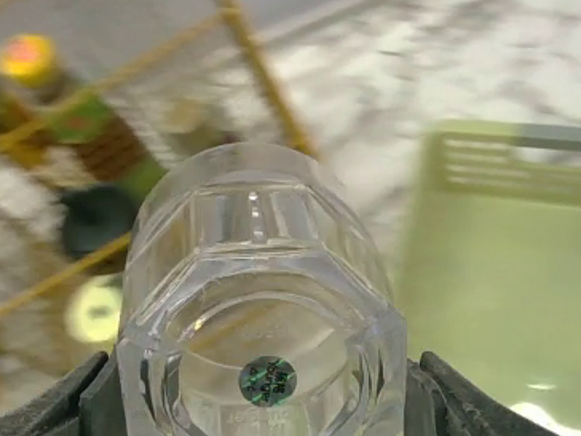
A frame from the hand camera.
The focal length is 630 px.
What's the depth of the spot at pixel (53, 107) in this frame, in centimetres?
Approximately 40.7 cm
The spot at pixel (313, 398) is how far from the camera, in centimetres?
Approximately 13.4 cm
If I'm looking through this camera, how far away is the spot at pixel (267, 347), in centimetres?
Approximately 12.9 cm
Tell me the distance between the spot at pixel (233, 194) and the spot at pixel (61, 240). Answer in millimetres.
Approximately 310 mm
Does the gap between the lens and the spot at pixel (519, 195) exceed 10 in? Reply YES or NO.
YES
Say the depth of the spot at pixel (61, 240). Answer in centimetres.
Approximately 42.0 cm
